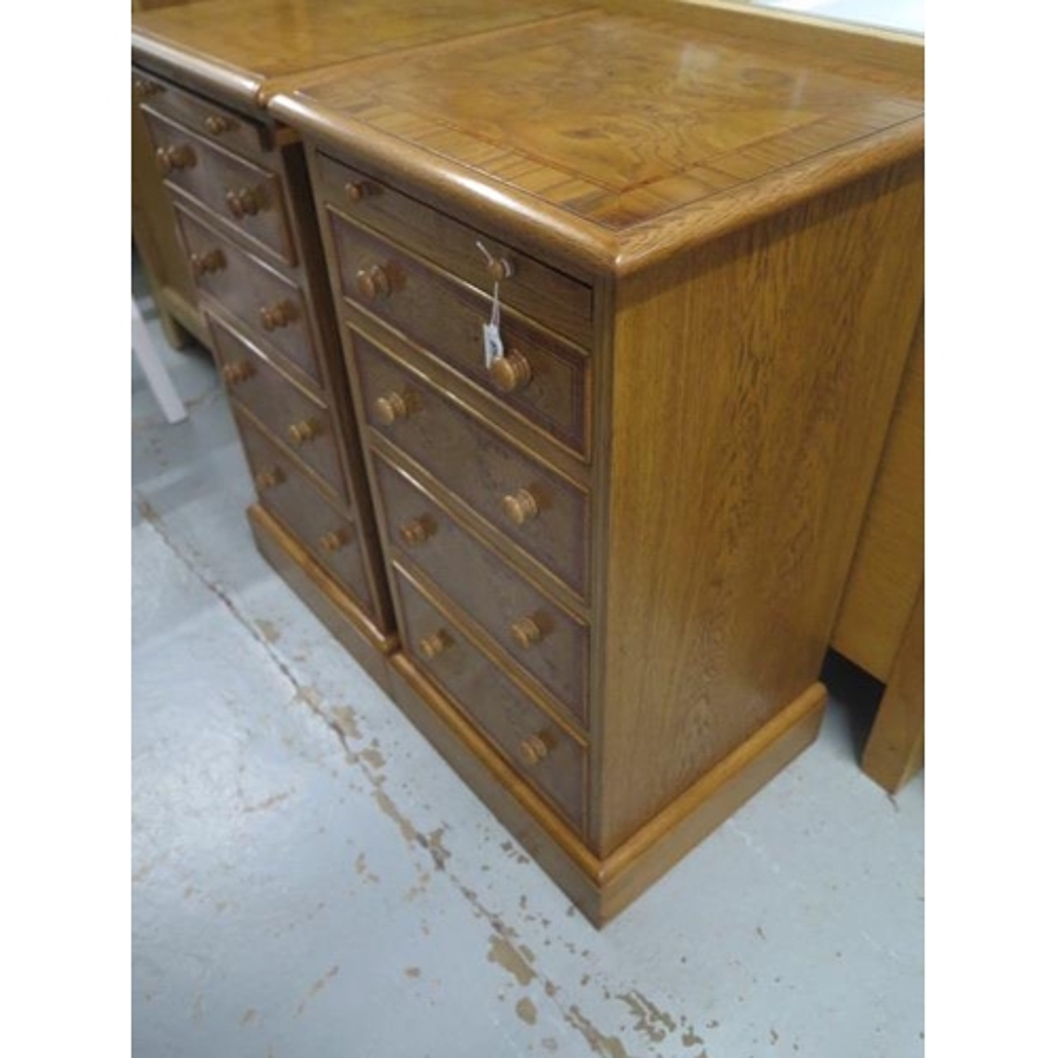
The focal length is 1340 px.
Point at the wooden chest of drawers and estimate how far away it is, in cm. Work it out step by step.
Position in the image: (274, 350)
Edges: (197, 96), (379, 680)
Apparent span = √((379 - 197)² + (680 - 96)²) = 612 px
Actual span ≈ 76.5 cm
Depth = focal length · actual span / apparent span = 1340 · 76.5 / 612 = 167.5 cm
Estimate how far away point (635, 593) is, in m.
1.282
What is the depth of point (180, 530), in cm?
227.3
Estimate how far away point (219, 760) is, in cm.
183.2
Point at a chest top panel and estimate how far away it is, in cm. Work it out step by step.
Position in the image: (618, 111)
Edges: (297, 94), (919, 115)
Apparent span = √((919 - 297)² + (115 - 94)²) = 622 px
Actual span ≈ 57.4 cm
Depth = focal length · actual span / apparent span = 1340 · 57.4 / 622 = 123.7 cm
